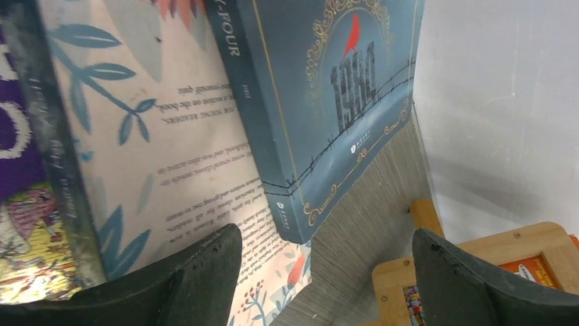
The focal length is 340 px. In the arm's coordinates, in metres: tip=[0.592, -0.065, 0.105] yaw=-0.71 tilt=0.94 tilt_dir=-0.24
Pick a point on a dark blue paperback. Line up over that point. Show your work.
Dark blue paperback: at (318, 55)
Going straight down, the gripper lands at: (277, 207)
Gap right in the picture ≈ 0.031 m
Gap up in the picture ≈ 0.068 m
Picture right, in the arm's axes = (cos(yaw), sin(yaw)) = (cos(-0.71), sin(-0.71)) = (0.758, -0.652)
Picture up, in the arm's axes = (-sin(yaw), cos(yaw)) = (0.652, 0.758)
Move = gap right × picture right + gap up × picture up = 0.031 × (0.758, -0.652) + 0.068 × (0.652, 0.758) = (0.068, 0.031) m
Target = tip + move = (0.592, -0.065) + (0.068, 0.031) = (0.660, -0.034) m
Distance to move = √(0.068² + 0.031²) = 0.075 m
Lined up to begin with (within 0.02 m)? 0.075 ≥ 0.02, so no
